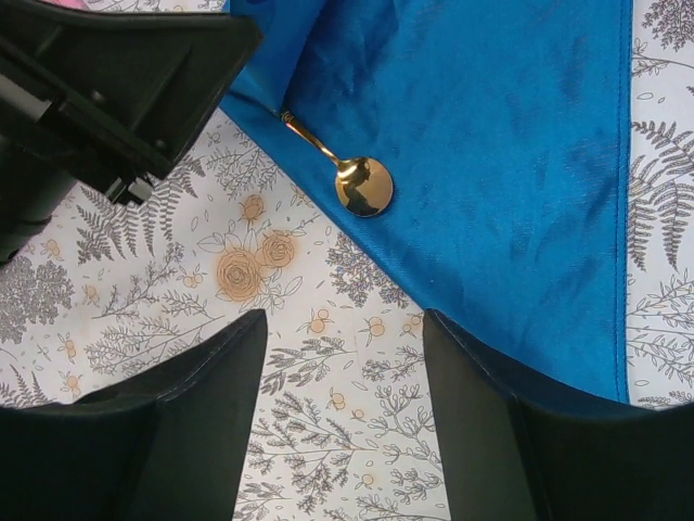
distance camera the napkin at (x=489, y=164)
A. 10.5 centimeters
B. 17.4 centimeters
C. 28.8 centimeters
C
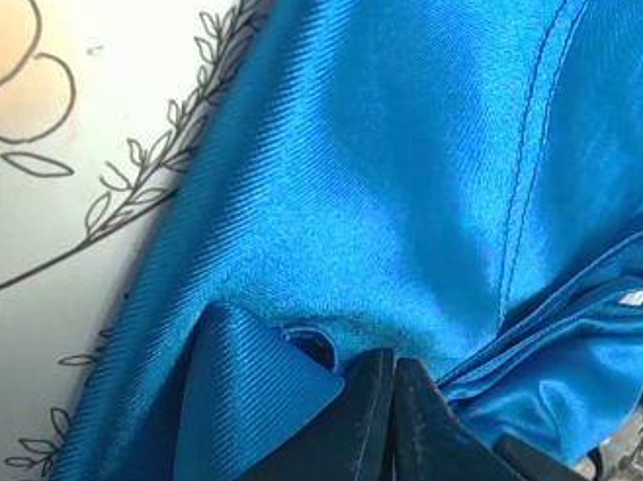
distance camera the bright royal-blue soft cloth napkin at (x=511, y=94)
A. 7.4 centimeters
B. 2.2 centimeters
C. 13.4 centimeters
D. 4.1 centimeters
C
